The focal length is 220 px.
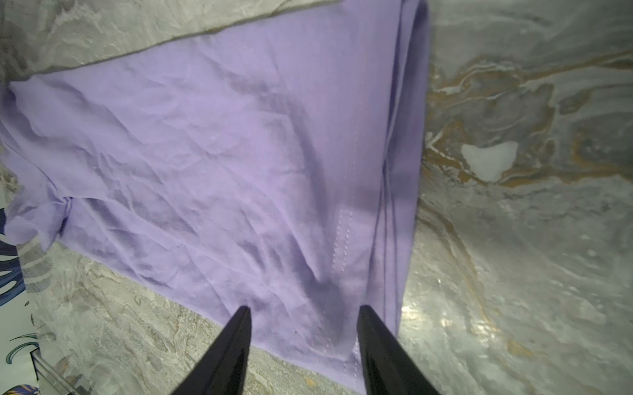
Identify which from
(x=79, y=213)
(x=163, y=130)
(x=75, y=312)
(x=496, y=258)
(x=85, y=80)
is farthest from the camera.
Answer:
(x=75, y=312)

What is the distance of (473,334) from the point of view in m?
0.12

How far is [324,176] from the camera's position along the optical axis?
133mm

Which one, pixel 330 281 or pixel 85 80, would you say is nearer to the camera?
pixel 330 281

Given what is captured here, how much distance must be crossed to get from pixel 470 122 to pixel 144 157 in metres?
0.26

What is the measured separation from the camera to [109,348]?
0.33 meters

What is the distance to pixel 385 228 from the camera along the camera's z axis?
0.13 meters

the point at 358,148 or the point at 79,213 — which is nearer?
the point at 358,148

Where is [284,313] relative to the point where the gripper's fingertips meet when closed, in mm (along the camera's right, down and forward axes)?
(-16, 31, 65)

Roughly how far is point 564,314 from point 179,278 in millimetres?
273

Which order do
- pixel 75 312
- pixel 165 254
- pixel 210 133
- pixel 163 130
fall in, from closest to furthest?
pixel 210 133
pixel 163 130
pixel 165 254
pixel 75 312

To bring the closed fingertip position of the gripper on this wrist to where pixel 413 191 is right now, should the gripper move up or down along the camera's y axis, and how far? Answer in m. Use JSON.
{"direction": "up", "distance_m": 0.051}

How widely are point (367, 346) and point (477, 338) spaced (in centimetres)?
8.2

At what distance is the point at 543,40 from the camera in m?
0.09

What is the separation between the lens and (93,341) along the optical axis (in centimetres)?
35.9

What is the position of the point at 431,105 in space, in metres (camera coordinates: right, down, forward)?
(0.064, -0.042, 0.114)

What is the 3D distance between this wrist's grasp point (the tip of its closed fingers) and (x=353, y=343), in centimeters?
5.0

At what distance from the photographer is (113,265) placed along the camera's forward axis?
0.859ft

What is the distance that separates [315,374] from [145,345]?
0.809ft

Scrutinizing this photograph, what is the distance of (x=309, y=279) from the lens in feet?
0.45

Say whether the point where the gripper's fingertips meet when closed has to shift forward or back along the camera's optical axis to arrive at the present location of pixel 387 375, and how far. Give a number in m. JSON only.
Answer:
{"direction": "back", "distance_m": 0.030}

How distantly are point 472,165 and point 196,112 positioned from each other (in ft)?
0.63

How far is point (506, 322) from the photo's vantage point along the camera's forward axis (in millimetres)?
113

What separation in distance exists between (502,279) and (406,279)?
4.4cm

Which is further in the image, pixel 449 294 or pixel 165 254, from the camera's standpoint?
pixel 165 254

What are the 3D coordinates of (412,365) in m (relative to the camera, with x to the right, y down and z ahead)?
(0.030, 0.046, 0.063)

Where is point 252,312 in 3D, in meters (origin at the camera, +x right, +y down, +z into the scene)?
(-0.043, 0.089, 0.178)
